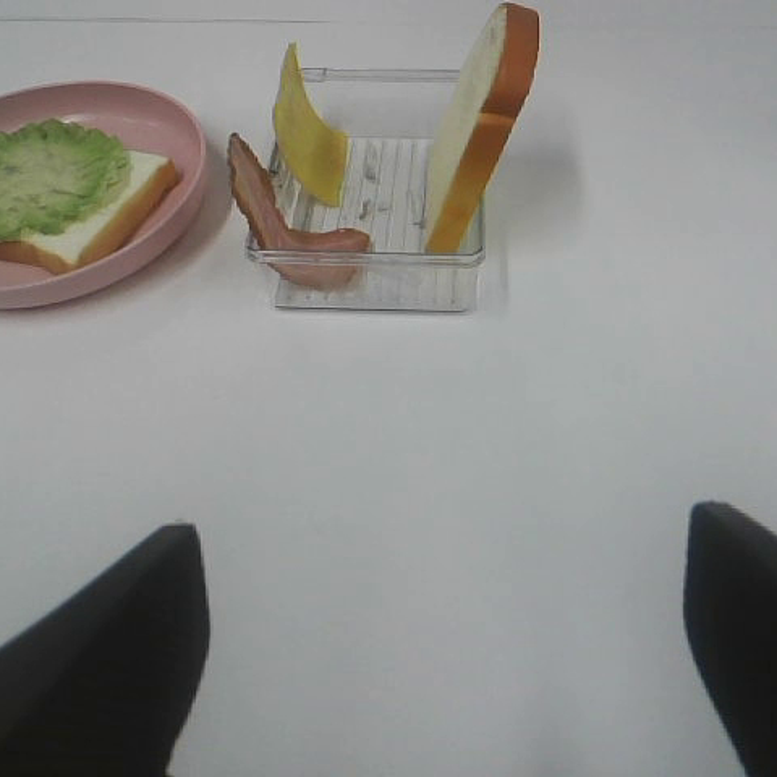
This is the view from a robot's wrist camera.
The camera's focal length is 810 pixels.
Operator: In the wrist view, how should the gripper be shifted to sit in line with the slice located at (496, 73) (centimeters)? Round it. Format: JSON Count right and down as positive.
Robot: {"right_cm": 4, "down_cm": -6}
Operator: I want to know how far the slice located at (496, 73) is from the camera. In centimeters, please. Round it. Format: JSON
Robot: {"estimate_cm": 42}
